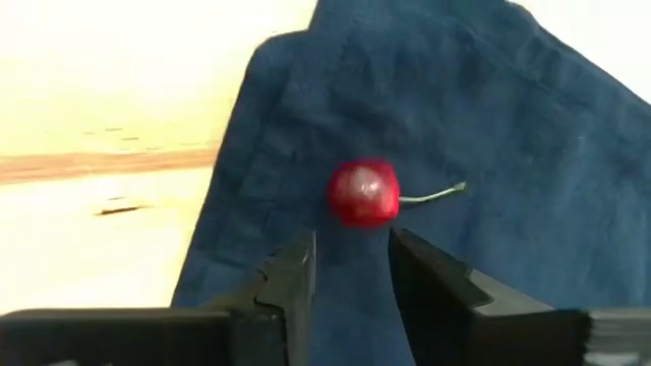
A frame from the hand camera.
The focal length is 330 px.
<question>What movement along the gripper's own three axes takes its tips to the red berry? I need it in m. Answer in a sentence.</question>
<answer>Shift 0.001 m to the right, 0.020 m up and 0.001 m back.</answer>
<question>What movement along the gripper's own three axes takes its tips to the stem? I need it in m. Answer in a sentence.</question>
<answer>Shift 0.017 m to the right, 0.012 m up and 0.010 m forward.</answer>
<question>What movement along the gripper's own three axes takes its tips to the navy cloth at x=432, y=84? I need it in m. Answer in a sentence.</question>
<answer>Shift 0.023 m to the right, 0.050 m up and 0.011 m forward.</answer>
